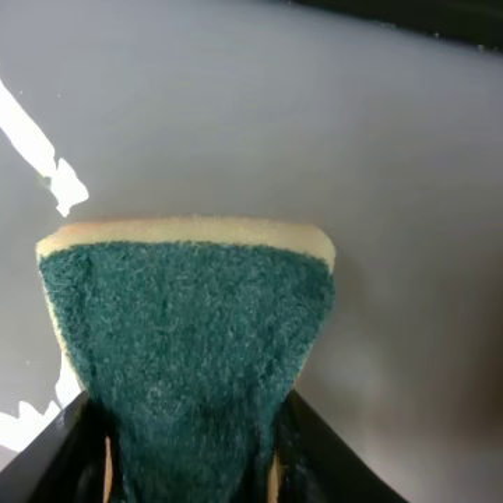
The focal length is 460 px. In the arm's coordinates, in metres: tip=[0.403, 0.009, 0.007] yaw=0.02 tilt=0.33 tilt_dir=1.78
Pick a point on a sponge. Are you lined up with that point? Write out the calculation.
Sponge: at (192, 298)
Where the gripper would land: (186, 413)
Error right in the picture ≈ 0.002 m
Error up in the picture ≈ 0.028 m
Picture right, in the arm's axes = (cos(yaw), sin(yaw)) = (cos(0.02), sin(0.02)) = (1.000, 0.020)
Picture up, in the arm's axes = (-sin(yaw), cos(yaw)) = (-0.020, 1.000)
Move = error right × picture right + error up × picture up = 0.002 × (1.000, 0.020) + 0.028 × (-0.020, 1.000) = (0.001, 0.028) m
Goal = tip + move = (0.403, 0.009) + (0.001, 0.028) = (0.404, 0.037) m
Length of the move = √(0.001² + 0.028²) = 0.028 m
Lined up (within 0.02 m)? 0.028 ≥ 0.02, so no
